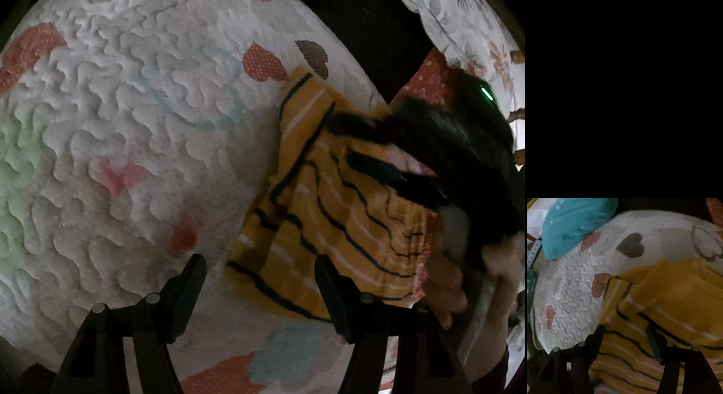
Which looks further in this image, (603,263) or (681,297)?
(603,263)

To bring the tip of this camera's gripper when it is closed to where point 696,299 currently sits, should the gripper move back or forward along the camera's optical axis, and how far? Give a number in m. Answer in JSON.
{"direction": "back", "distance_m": 0.023}

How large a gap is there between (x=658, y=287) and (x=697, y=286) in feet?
0.208

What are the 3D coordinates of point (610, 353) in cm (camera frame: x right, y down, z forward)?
(-2.7, 10.0, 13.8)

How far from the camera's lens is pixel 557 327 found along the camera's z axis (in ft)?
0.767

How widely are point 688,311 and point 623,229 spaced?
26.5cm

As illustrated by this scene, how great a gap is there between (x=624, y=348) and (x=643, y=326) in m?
0.050

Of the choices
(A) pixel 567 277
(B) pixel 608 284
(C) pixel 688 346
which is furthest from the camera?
(A) pixel 567 277

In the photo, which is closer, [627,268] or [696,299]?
[696,299]

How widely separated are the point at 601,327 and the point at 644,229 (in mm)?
253

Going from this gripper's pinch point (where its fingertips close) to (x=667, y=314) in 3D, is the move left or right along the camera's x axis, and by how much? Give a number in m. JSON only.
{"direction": "right", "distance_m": 0.059}

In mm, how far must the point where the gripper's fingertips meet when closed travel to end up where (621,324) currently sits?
16

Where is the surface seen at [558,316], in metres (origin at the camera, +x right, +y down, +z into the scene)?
(-0.216, 0.064, 0.241)

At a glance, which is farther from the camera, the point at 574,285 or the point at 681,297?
the point at 574,285

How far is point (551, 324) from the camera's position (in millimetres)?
247

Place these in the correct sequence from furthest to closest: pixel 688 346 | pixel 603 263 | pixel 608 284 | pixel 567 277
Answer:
pixel 567 277
pixel 603 263
pixel 608 284
pixel 688 346

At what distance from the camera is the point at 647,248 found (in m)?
0.186

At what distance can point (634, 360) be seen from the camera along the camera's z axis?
4.83 inches

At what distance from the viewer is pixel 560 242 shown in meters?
0.234

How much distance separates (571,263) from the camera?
274 mm

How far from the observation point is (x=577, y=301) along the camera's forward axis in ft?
0.746

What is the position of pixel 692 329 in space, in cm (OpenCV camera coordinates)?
(9.8, 4.7, 10.1)

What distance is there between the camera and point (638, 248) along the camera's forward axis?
19.4 cm

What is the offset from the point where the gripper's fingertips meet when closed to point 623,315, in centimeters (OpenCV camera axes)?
(-0.5, -1.5, 1.1)

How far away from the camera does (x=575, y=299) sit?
232 millimetres

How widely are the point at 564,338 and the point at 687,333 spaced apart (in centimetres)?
30.6

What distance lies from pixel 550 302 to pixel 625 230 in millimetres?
361
